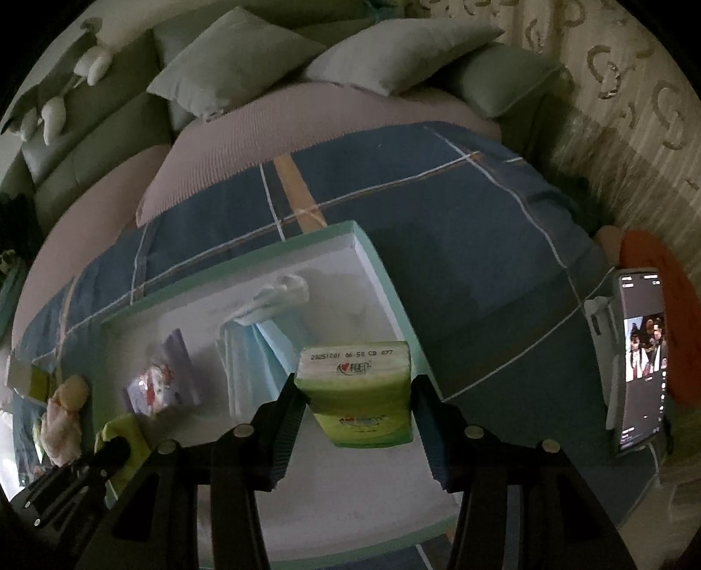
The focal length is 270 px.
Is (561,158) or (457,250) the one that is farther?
(561,158)

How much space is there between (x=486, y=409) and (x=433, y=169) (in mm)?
255

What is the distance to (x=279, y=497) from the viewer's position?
0.481 ft

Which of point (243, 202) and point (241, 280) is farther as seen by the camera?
point (243, 202)

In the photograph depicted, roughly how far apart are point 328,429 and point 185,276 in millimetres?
222

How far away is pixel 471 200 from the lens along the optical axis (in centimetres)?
24.2

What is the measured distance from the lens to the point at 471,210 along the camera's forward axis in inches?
9.31

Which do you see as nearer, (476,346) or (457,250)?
(476,346)

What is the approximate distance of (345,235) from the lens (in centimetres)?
21.9

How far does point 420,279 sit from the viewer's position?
212mm

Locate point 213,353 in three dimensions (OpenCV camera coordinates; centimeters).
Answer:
(-11.7, 3.6, 19.8)

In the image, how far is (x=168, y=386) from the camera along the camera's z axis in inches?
6.25

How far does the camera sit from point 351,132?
34.9cm

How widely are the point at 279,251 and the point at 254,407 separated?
124 mm

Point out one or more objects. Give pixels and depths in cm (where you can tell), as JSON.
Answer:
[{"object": "cloth", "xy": [122, 434]}, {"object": "green tissue pack", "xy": [357, 386], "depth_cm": 9.8}, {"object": "stand", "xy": [603, 350]}]

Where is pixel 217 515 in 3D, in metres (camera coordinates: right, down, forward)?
(-0.030, 0.045, 0.040)

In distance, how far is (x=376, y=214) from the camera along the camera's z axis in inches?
9.82

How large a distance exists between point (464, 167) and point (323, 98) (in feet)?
1.196
